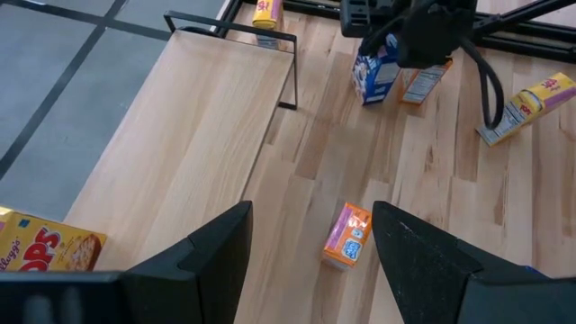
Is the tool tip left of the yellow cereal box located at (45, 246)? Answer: No.
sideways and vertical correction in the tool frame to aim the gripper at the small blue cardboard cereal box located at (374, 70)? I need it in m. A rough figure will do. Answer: Right 0.12m, up 0.04m.
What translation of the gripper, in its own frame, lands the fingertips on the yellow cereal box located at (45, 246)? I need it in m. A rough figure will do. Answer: Left 0.23m, down 0.10m, forward 0.12m.
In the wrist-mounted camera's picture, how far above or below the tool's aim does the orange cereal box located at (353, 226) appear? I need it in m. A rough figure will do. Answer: Down 0.14m.
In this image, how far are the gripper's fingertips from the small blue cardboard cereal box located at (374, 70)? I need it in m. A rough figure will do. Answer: About 0.41m.
